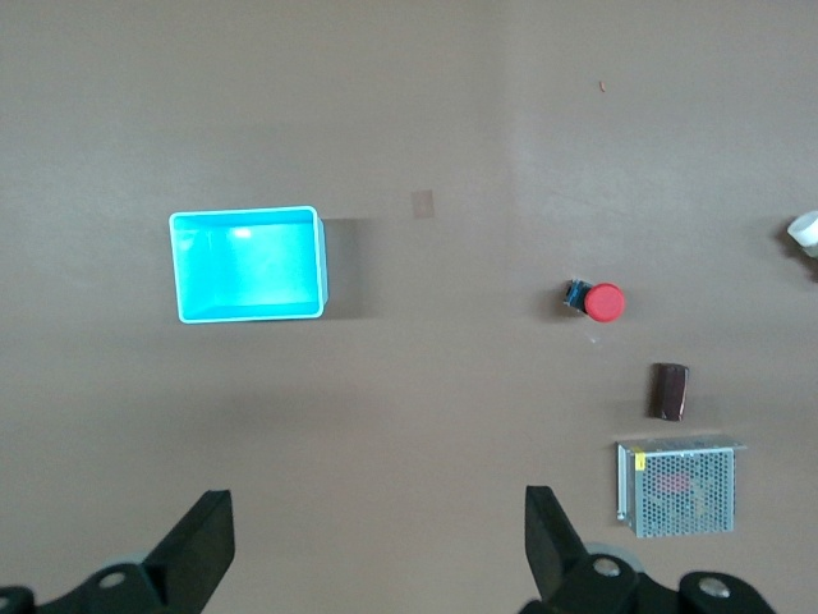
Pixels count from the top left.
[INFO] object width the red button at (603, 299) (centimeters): 4
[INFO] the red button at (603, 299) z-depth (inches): 19
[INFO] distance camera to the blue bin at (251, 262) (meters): 0.56
